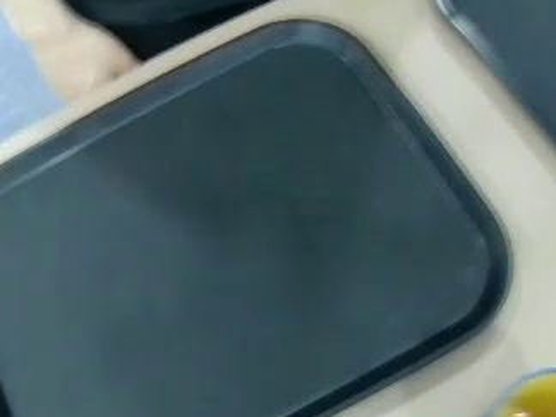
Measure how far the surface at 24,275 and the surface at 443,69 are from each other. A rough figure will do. 33 cm
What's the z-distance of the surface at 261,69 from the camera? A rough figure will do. 45 cm
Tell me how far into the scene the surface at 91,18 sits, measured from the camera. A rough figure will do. 52 cm
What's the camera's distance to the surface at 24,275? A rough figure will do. 40 cm
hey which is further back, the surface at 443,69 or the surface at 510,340 The surface at 443,69
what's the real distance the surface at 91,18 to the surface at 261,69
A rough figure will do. 18 cm
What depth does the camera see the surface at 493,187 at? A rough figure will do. 40 cm
